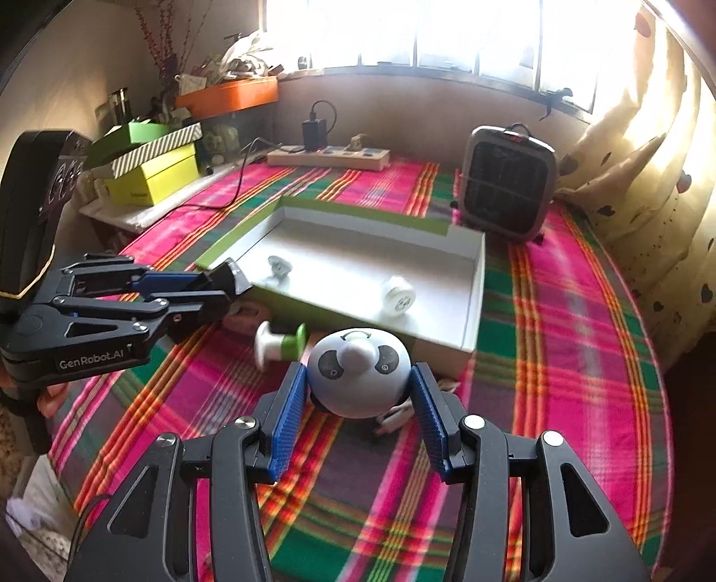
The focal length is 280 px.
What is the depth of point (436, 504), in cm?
12.2
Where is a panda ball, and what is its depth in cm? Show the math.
Position in the image: (359, 368)
Endpoints: (307, 373), (409, 373)
Size in the image = 409 - 307 = 102 px
True size ≈ 4.3 cm
Depth = focal length · true size / size in the image = 280 · 4.3 / 102 = 11.8 cm
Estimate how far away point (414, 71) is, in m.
0.445
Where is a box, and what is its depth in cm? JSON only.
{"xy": [341, 251], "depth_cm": 28.4}
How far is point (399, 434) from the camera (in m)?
0.156
